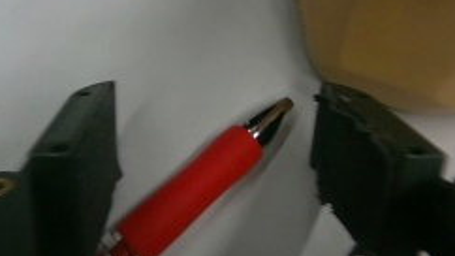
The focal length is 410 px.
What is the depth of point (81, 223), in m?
0.070
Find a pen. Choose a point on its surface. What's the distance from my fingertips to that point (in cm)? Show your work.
Where the fingertips would meet: at (213, 127), depth ≈ 11.4 cm
Pen: at (155, 224), depth ≈ 9.1 cm
Forward = object depth - fingertip depth = 9.1 - 11.4 = -2.3 cm
Right of the fingertips ≈ -1.5 cm
Down from the fingertips ≈ 2.0 cm
Straight-line distance = sqrt(forward^2 + right^2 + down^2) = sqrt((-2.3)^2 + (-1.5)^2 + 2.0^2) = 3.4 cm
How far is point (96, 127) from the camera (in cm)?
8.0
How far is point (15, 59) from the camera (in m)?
0.119
